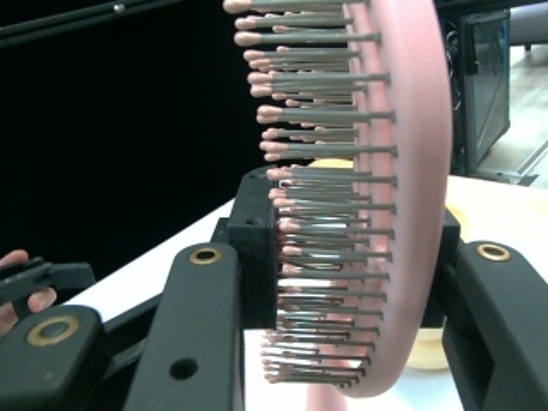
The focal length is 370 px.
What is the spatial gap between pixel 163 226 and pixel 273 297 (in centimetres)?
123.7

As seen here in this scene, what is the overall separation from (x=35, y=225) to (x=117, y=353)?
46.46 inches

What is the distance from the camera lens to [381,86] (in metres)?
0.069

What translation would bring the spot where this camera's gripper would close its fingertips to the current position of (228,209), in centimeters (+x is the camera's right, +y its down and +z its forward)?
(-8.8, -0.2, 48.4)

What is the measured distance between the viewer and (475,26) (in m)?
1.345

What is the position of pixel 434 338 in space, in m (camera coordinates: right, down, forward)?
(0.110, 0.091, 0.246)

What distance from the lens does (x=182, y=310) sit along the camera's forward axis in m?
0.063

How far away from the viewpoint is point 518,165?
5.515ft

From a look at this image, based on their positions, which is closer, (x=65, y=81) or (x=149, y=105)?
(x=65, y=81)

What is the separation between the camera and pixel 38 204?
1.060 metres

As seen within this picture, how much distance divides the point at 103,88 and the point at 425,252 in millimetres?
1163

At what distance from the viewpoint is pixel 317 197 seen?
89mm

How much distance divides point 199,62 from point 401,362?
123.3 centimetres

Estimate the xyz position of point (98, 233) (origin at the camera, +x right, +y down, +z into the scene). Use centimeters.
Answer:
(-52.8, 8.6, 116.0)

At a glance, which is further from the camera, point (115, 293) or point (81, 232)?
point (81, 232)

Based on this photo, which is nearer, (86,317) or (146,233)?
(86,317)

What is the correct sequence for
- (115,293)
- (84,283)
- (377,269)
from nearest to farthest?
(377,269)
(84,283)
(115,293)

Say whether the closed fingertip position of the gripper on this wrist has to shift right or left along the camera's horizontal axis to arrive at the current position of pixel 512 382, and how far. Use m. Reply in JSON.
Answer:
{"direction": "right", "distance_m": 0.018}

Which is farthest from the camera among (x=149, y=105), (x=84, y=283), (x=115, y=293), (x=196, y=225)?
(x=149, y=105)

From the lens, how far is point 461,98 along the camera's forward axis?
56.39 inches

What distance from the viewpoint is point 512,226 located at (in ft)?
1.212

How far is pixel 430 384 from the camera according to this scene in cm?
25.7

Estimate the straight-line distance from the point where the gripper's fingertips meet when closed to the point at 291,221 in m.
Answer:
0.023

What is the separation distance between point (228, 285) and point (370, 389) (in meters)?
0.050

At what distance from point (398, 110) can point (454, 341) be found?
0.168 feet

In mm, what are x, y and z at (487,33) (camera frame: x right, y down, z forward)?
(878, -710, 1463)

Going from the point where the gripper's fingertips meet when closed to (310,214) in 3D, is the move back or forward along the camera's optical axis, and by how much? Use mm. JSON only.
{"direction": "back", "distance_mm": 21}
